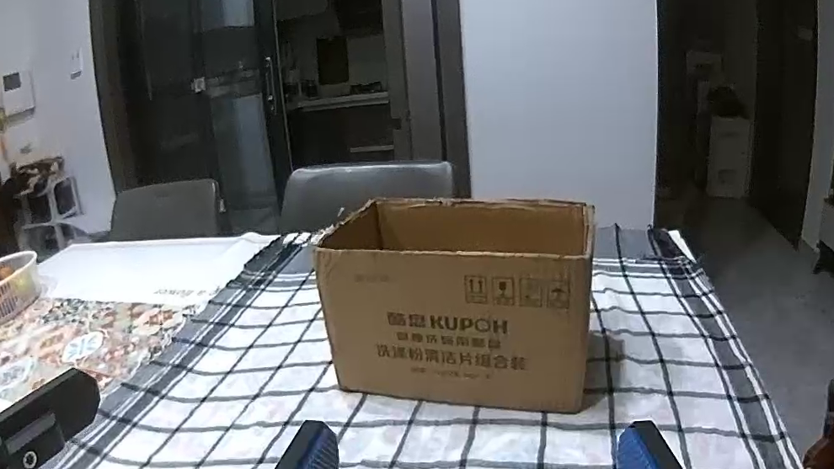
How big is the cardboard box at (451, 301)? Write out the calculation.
True span ≈ 23.0 cm
Edge pixels: (320, 295), (590, 308)
Apparent span = √((590 − 320)² + (308 − 295)²) = 270 px
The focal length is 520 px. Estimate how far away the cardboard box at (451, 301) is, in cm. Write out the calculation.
Distance = focal length × true span / apparent span = 520 × 23.0 / 270 = 44.3 cm
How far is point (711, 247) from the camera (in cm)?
264.3
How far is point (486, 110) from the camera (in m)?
1.55
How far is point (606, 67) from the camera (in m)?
1.43
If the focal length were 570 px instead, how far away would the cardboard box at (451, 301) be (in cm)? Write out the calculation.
Distance = focal length × true span / apparent span = 570 × 23.0 / 270 = 48.6 cm
